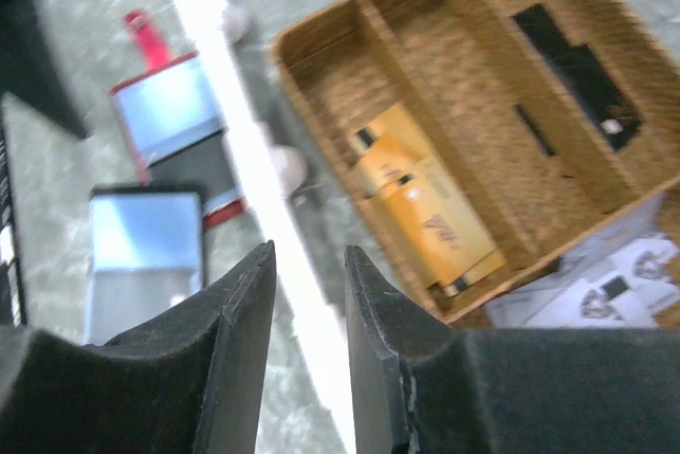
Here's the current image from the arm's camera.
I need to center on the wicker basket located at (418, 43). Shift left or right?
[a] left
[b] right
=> b
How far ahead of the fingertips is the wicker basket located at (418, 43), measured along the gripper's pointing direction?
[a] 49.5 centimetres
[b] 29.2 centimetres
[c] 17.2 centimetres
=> b
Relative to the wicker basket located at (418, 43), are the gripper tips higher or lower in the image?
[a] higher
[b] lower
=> b
